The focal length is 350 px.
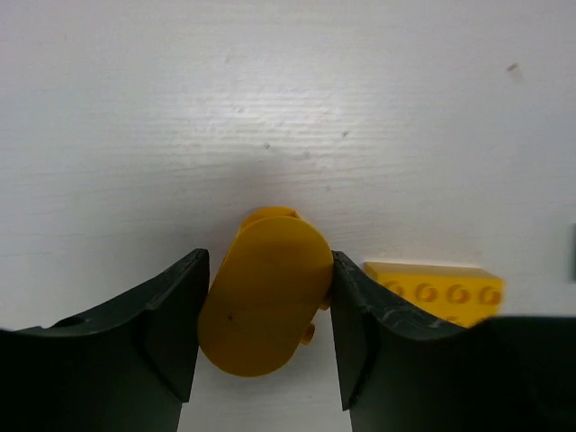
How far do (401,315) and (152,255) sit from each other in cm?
12.5

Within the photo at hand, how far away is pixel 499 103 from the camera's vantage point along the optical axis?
0.171m

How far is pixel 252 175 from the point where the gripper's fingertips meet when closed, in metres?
0.042

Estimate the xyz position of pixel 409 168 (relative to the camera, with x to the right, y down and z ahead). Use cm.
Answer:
(6.2, -2.5, 17.2)

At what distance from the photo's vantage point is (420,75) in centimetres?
16.6

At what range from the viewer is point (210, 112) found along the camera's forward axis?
160 millimetres

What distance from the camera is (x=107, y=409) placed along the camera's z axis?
6.8 cm

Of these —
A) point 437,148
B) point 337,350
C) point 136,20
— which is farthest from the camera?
point 437,148

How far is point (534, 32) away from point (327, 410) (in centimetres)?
21.6

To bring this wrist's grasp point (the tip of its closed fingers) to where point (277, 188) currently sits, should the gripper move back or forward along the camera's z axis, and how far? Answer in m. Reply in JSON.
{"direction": "forward", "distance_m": 0.019}

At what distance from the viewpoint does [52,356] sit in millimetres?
49

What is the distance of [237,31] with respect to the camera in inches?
6.15

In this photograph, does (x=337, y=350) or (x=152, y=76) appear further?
(x=152, y=76)

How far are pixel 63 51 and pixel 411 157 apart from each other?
165 millimetres

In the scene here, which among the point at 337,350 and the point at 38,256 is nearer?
the point at 337,350

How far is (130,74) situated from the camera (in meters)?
0.155

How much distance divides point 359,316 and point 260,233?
48 mm

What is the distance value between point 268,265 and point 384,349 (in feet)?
0.207

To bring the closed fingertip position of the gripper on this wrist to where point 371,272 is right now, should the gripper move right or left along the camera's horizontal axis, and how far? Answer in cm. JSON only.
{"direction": "right", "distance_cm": 4.8}

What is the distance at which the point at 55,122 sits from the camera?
15.5 centimetres

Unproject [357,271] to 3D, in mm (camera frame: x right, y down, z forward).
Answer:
(25, 17, 118)

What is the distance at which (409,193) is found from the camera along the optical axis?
17.4 centimetres

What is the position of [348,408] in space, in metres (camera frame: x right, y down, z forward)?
(0.020, 0.056, 0.105)

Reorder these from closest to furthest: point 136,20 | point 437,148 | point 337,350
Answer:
point 337,350, point 136,20, point 437,148

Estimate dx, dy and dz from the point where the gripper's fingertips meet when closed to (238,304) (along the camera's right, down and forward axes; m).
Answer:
(-0.010, 0.014, -0.023)

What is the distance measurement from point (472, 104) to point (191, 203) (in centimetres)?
14.4

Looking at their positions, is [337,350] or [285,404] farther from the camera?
[285,404]
